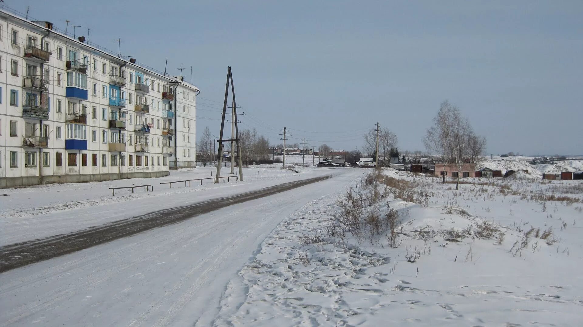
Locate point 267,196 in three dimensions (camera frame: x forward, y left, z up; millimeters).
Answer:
(22359, 1378, -1922)

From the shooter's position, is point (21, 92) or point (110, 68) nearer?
point (21, 92)

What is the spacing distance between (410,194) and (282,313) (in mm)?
13100

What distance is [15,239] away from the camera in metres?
9.74

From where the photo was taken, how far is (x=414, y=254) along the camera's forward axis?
6961mm

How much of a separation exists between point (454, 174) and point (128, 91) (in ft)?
167

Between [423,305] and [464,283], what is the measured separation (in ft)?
3.48

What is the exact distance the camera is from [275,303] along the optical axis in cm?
545

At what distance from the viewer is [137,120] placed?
49688mm

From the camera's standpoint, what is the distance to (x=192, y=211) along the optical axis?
610 inches

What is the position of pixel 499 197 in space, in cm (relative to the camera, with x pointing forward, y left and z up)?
(2373, -1277, -206)

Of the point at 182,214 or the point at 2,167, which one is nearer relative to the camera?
the point at 182,214

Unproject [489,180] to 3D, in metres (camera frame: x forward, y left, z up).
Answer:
(50.31, -25.81, -2.23)

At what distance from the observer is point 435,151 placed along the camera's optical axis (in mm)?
50125

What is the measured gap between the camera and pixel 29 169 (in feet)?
108

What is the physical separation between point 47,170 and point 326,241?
34438mm

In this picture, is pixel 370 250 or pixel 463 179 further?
pixel 463 179

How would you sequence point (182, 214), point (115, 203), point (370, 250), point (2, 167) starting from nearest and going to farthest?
point (370, 250)
point (182, 214)
point (115, 203)
point (2, 167)

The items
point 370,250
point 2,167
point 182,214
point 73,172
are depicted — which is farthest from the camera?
point 73,172

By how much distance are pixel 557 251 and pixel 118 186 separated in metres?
33.9

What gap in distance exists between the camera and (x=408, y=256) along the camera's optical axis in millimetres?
6855

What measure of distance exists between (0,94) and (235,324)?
3418cm

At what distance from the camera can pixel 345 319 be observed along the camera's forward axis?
4.72 m
